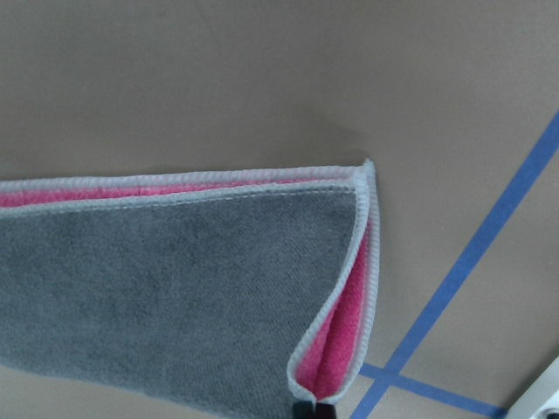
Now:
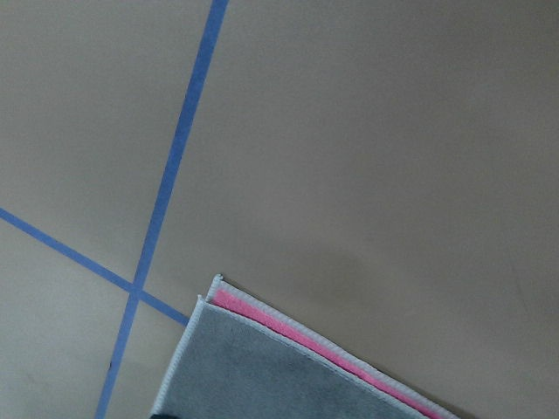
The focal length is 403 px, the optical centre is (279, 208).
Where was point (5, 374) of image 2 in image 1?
out of view
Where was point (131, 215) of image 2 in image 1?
out of view
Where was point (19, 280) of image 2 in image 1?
out of view
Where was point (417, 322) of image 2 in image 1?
[105, 97]
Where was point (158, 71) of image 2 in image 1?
out of view
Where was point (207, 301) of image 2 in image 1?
out of view
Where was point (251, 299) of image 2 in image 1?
out of view
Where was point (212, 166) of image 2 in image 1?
out of view
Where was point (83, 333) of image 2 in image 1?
out of view
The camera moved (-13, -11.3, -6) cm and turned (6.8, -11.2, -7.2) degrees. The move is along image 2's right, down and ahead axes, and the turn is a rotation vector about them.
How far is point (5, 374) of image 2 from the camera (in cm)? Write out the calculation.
Same point in image 1: out of view, so can't triangulate
Depth ≈ 42.8 cm
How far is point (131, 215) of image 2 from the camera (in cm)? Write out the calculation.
Same point in image 1: out of view, so can't triangulate
Depth ≈ 31.6 cm
